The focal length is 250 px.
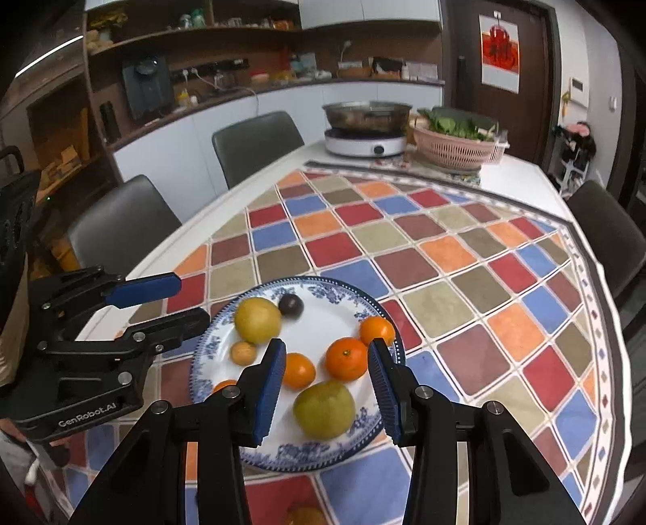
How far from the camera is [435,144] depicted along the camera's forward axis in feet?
1.587

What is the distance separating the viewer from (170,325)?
0.384 ft

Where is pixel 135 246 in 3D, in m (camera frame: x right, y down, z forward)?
(-0.618, -0.102, 0.626)

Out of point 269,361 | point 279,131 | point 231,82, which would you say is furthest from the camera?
point 231,82

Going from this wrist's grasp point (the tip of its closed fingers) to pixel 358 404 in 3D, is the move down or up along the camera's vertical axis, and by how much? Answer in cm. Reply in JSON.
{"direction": "down", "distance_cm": 7.3}

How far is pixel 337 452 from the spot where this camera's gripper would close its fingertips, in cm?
10.7

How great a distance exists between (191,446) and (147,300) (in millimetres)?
151

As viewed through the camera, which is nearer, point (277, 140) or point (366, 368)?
point (366, 368)

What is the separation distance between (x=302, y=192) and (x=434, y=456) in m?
0.515

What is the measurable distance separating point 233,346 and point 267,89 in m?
1.422

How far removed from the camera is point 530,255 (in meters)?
0.311

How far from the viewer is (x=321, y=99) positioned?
1503mm

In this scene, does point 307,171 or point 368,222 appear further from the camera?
point 307,171

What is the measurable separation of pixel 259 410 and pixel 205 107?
1.208 metres

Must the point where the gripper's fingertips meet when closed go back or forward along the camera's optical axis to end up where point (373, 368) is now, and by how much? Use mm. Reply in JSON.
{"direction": "back", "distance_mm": 24}

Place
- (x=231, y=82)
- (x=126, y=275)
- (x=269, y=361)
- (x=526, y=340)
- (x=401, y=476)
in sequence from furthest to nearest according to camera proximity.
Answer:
1. (x=231, y=82)
2. (x=126, y=275)
3. (x=526, y=340)
4. (x=401, y=476)
5. (x=269, y=361)

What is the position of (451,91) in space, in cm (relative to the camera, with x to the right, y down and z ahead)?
(96.0, -144.0, 132.7)

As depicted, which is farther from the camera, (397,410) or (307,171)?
(307,171)

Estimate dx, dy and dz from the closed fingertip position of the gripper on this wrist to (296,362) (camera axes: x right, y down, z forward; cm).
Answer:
(-2.7, 3.7, 7.8)

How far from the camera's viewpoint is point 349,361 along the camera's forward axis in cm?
20.1

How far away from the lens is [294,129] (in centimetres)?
85.1

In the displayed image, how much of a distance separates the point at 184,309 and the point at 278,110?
1374mm

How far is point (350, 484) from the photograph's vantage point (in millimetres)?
150

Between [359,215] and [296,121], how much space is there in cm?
134.7

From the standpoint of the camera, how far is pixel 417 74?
1288 millimetres

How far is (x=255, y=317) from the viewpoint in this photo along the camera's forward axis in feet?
0.755

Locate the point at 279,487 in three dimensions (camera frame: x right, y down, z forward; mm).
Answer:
(-40, 175, 151)
